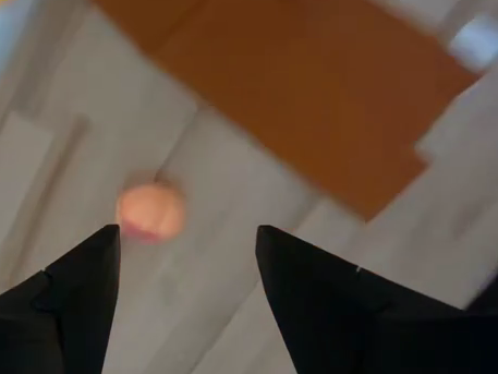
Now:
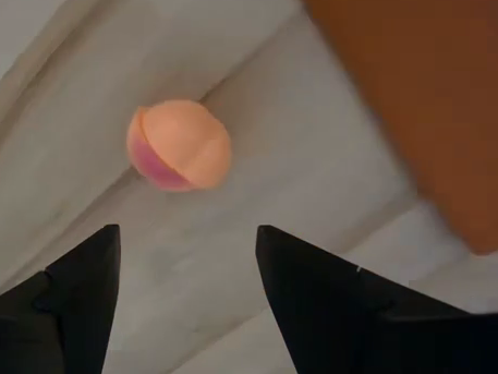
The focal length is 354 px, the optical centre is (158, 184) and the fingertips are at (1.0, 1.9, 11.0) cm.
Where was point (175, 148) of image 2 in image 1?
[148, 217]
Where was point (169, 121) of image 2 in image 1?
[139, 202]
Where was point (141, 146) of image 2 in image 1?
[126, 222]
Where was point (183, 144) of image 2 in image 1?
[152, 213]
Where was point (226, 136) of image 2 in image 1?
[177, 198]
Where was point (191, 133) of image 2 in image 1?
[154, 205]
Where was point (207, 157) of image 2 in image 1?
[169, 217]
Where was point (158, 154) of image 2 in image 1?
[138, 224]
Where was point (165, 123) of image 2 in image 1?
[136, 204]
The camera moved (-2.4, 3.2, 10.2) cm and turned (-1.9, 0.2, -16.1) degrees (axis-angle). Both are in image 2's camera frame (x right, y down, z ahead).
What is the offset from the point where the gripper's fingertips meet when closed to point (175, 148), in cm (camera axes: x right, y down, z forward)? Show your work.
Match in image 1: (148, 217)
Lens distortion: small
Without the rotation = (148, 217) rotated by (1.9, -0.2, 16.1) degrees = (140, 201)
Parallax in y = 201 - 148 = 53 px
Pixels from centre = 201 - 184 = 17 px
Depth = (focal length * move down - pixels from centre * move ahead) / parallax = (354 * 3.2 - 17 * 10.2) / 53 = (1132.8 - 173.4) / 53 = 959.4 / 53 = 18.1 cm
Right of the camera = (x - centre x) * depth / focal length = (175 - 158) * 18.1 / 354 = 0.9 cm
Down from the camera = (y - centre y) * depth / focal length = (148 - 184) * 18.1 / 354 = -1.8 cm
From the fingertips = (right, down, depth) - fingertips = (0.9, -1.8, 18.1) - (1.0, 1.9, 11.0) = (-0.1, -3.7, 7.1) cm
Between the fingers? no
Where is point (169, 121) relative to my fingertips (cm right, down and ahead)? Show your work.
Match in image 1: (139, 202)
Lens distortion: small
Without the rotation = (139, 202) rotated by (1.9, -0.2, 16.1) degrees = (135, 184)
Parallax in y = 184 - 121 = 63 px
Pixels from centre = 184 - 184 = 0 px
Depth = (focal length * move down - pixels from centre * move ahead) / parallax = (354 * 3.2 - 0 * 10.2) / 63 = (1132.8 - 0) / 63 = 1132.8 / 63 = 18.0 cm
Right of the camera = (x - centre x) * depth / focal length = (169 - 158) * 18.0 / 354 = 0.6 cm
Down from the camera = (y - centre y) * depth / focal length = (121 - 184) * 18.0 / 354 = -3.2 cm
From the fingertips = (right, down, depth) - fingertips = (0.6, -3.2, 18.0) - (1.0, 1.9, 11.0) = (-0.4, -5.1, 7.0) cm
Between the fingers? no
